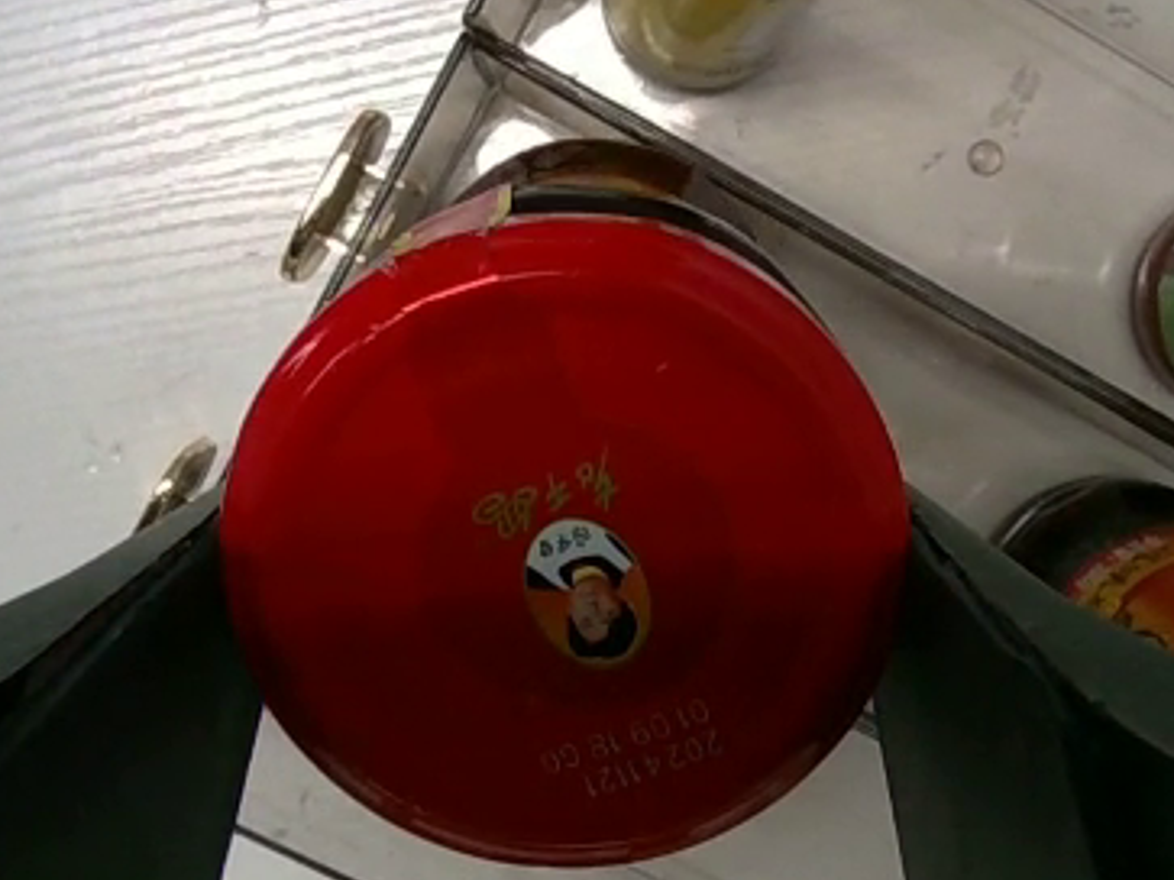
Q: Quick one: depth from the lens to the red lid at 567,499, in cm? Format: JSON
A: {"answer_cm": 11.8}
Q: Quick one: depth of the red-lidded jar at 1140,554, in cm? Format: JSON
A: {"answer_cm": 25.5}
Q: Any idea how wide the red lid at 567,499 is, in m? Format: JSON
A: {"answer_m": 0.065}
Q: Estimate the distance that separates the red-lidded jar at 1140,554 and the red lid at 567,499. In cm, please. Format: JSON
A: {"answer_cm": 17.7}
